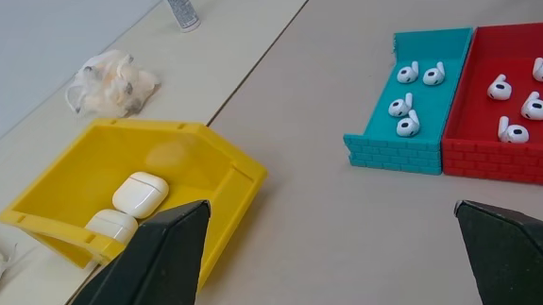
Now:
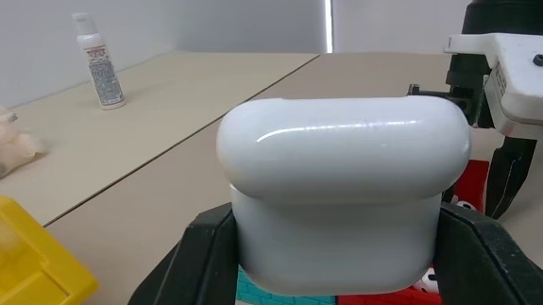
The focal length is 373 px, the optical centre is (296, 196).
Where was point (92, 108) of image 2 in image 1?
[173, 33]
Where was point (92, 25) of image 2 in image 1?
out of view
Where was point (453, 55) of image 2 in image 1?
out of view
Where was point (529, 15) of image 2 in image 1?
out of view
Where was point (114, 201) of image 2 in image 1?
[237, 113]
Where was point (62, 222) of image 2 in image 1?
hidden
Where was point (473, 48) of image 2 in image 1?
out of view
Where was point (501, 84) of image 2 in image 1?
out of view
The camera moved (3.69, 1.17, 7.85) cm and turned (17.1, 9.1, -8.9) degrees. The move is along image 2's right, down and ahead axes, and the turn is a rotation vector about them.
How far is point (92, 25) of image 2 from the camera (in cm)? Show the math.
Same point in image 1: out of view, so can't triangulate
Depth by eye ≈ 51.6 cm
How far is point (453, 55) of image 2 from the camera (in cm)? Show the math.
Same point in image 1: out of view, so can't triangulate
Depth by eye ≈ 22.7 cm
